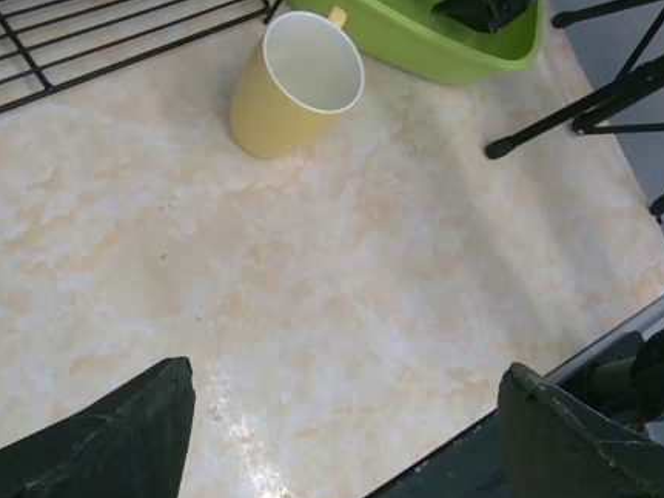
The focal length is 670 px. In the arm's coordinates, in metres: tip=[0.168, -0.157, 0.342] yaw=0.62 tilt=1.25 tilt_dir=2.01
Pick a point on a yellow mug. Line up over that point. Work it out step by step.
Yellow mug: pixel (271, 122)
Spot straight below the gripper: (94, 472)
Error right in the picture ≈ 0.085 m
Error up in the picture ≈ 0.246 m
Picture right, in the arm's axes = (cos(yaw), sin(yaw)) = (cos(0.62), sin(0.62)) = (0.814, 0.581)
Picture up, in the arm's axes = (-sin(yaw), cos(yaw)) = (-0.581, 0.814)
Move = error right * picture right + error up * picture up = 0.085 * (0.814, 0.581) + 0.246 * (-0.581, 0.814) = (-0.074, 0.250) m
Goal = tip + move = (0.168, -0.157) + (-0.074, 0.250) = (0.094, 0.093) m
Length of the move = sqrt((-0.074)^2 + 0.250^2) = 0.261 m
Lined up before the move (within 0.02 m)? 0.261 >= 0.02, so no
